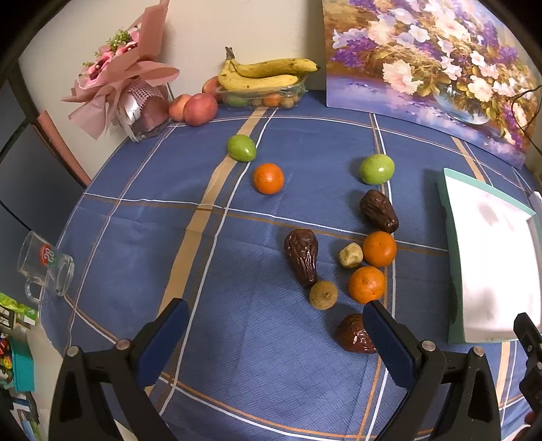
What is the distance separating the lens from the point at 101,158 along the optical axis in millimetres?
416

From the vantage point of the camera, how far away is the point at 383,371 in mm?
133

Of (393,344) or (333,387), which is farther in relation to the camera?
(333,387)

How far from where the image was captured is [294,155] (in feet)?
0.972

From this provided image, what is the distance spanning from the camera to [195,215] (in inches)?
10.25

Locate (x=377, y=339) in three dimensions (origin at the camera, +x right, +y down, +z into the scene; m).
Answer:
(0.051, 0.056, 0.079)

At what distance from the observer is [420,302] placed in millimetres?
162

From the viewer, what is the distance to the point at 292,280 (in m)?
0.198

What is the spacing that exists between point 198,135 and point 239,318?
1.139 feet

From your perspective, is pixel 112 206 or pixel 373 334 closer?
pixel 373 334

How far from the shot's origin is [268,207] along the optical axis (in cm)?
25.1

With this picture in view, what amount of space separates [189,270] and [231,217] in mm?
80

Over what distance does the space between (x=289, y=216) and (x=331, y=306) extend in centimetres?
11.2

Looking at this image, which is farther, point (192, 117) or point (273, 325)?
point (192, 117)

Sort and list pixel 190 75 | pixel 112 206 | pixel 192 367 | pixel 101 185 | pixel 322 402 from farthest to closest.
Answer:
pixel 190 75 > pixel 101 185 > pixel 112 206 > pixel 192 367 > pixel 322 402

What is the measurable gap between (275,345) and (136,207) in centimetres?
29.4

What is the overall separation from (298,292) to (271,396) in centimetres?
10.5

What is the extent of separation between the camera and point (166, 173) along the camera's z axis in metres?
0.324

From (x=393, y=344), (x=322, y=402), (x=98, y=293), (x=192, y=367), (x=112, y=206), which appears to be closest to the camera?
(x=393, y=344)

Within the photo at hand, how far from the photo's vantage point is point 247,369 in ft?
0.507

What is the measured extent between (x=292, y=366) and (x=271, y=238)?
13.4 centimetres

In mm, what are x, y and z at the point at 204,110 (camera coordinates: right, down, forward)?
(-136, -230, 374)

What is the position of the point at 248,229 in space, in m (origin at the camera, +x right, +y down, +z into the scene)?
(-0.026, 0.010, 0.237)
